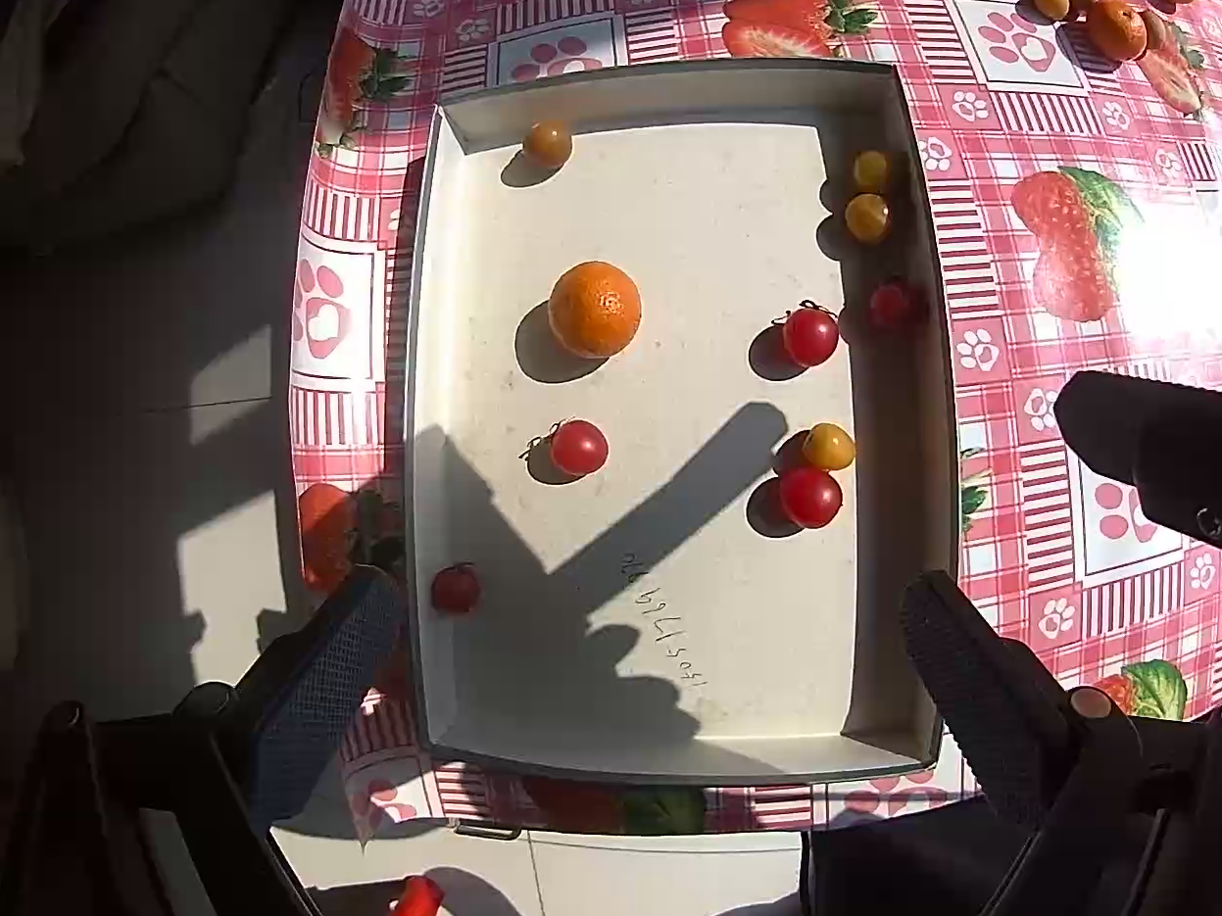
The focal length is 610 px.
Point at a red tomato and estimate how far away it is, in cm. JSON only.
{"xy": [806, 491], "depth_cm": 22.0}
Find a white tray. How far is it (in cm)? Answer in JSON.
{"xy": [698, 172], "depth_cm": 25.9}
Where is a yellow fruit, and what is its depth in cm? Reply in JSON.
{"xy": [1051, 0], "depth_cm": 22.9}
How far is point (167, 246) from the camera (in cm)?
100.8
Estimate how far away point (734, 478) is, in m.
0.24
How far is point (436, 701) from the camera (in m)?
0.23
